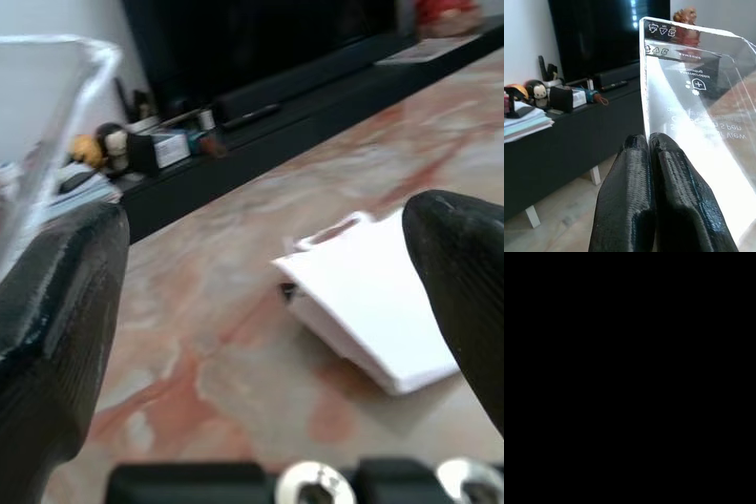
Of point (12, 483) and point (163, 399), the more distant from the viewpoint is point (163, 399).
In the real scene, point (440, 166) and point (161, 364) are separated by 11.1 inches, point to point.
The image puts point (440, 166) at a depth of 14.5 inches.
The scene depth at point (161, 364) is 9.7 inches.
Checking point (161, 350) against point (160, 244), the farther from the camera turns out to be point (160, 244).
